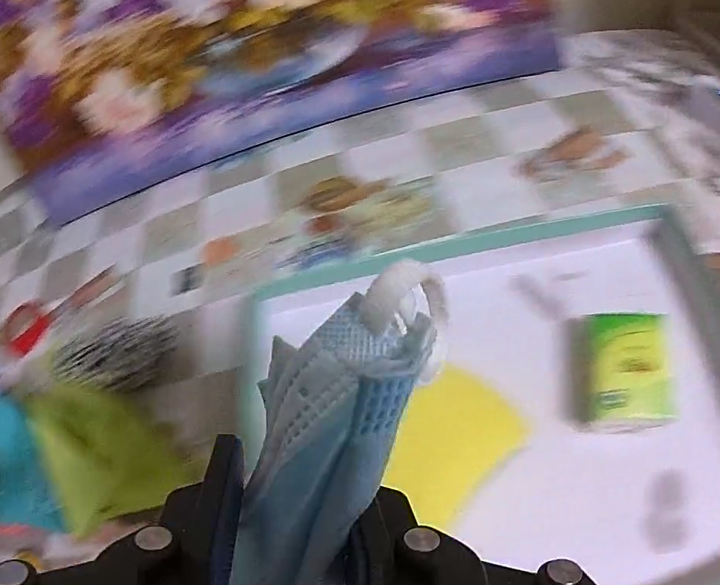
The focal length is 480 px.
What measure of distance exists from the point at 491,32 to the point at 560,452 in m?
0.371

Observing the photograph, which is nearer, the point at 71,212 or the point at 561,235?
the point at 561,235

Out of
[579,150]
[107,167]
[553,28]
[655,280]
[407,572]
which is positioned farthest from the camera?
[107,167]

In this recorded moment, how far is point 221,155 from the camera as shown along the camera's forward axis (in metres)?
0.447

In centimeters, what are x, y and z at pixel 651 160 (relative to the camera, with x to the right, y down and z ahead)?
(24.8, -11.1, 33.4)

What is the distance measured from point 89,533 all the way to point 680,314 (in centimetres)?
39.7

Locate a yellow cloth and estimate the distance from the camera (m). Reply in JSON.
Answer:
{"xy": [466, 436], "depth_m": 0.218}

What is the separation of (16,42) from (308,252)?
0.371 m

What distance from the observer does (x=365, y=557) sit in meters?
0.075

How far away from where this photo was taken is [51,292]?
1.330 feet

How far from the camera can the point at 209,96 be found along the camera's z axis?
0.409 meters

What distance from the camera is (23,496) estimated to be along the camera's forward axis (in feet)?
0.689

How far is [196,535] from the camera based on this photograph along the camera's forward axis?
0.234ft

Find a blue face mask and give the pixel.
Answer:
(335, 421)

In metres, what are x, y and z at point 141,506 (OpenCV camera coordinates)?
(-0.131, 0.131, 0.247)

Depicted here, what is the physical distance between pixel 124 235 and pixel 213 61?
0.190 meters

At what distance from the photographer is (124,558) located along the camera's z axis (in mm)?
60

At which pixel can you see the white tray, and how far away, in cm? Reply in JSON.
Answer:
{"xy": [683, 243], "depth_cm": 26.3}

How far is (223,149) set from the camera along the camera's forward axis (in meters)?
0.444

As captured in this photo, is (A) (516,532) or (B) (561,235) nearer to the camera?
(A) (516,532)
